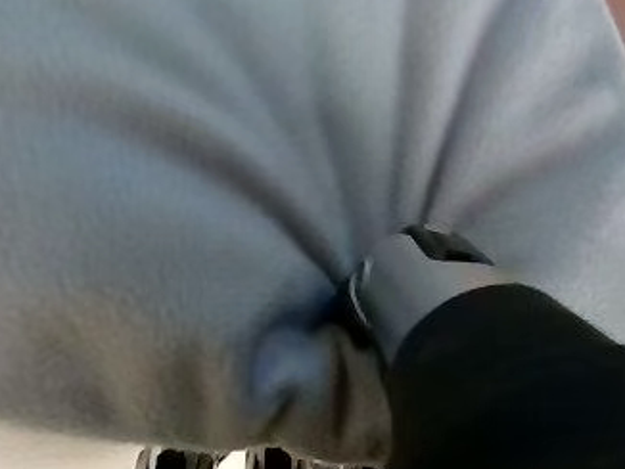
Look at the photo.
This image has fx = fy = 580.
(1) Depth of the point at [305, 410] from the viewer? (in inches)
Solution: 3.5 inches.
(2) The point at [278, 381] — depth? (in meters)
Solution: 0.087 meters.
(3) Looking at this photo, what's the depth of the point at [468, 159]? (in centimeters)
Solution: 11.7 centimeters.
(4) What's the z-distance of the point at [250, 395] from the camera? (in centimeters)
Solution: 8.7 centimeters.
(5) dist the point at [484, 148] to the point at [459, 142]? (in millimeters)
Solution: 5 millimeters.
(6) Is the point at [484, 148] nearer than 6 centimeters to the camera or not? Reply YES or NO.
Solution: NO.
